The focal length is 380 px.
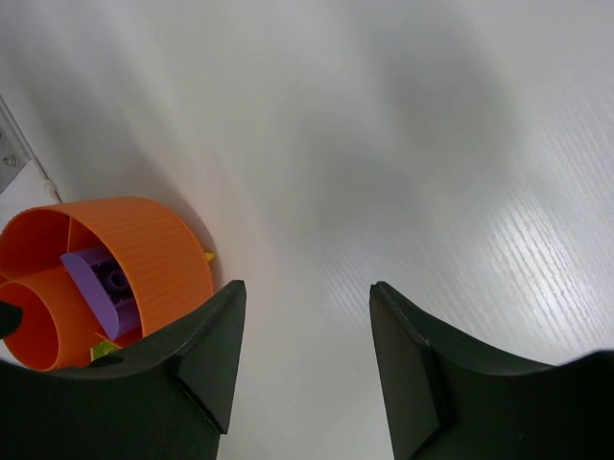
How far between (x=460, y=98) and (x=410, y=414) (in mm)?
196

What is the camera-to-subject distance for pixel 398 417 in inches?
4.09

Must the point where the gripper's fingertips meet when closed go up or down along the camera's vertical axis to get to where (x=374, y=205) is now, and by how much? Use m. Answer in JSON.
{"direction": "up", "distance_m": 0.042}

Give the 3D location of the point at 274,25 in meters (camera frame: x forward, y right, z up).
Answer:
(0.258, -0.027, 0.145)

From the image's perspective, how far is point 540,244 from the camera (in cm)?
22.7

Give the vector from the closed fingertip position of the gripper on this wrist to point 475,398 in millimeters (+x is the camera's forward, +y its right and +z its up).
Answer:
(-93, 27, -3)

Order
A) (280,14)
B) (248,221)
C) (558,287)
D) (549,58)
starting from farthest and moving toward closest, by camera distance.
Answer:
(248,221), (280,14), (558,287), (549,58)

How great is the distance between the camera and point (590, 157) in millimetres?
209

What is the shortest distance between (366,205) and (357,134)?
4.8 centimetres

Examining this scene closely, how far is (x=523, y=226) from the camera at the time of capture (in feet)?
0.75

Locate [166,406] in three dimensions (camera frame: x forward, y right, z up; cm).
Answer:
(6.8, -2.7, -3.1)

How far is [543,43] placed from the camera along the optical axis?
0.21 metres

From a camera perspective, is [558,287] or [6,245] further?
[6,245]

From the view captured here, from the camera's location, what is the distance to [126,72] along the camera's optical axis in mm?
312

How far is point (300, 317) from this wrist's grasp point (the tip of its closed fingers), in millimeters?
156

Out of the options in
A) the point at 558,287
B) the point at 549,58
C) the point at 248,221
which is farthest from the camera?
the point at 248,221

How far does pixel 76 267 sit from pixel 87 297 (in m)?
0.02

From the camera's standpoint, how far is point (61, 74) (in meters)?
0.34

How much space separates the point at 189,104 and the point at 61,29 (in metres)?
0.15

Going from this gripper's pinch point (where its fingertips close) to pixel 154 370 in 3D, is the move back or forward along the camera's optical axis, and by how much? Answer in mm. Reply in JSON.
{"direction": "back", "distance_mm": 83}

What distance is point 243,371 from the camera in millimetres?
330

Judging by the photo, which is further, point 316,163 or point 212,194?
point 212,194

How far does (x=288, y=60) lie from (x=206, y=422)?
0.776 ft

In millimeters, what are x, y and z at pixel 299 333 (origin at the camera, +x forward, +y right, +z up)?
(301, -11, -79)

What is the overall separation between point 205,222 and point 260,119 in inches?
3.83

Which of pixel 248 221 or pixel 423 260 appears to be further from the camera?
pixel 248 221

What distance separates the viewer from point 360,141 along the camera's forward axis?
0.832ft
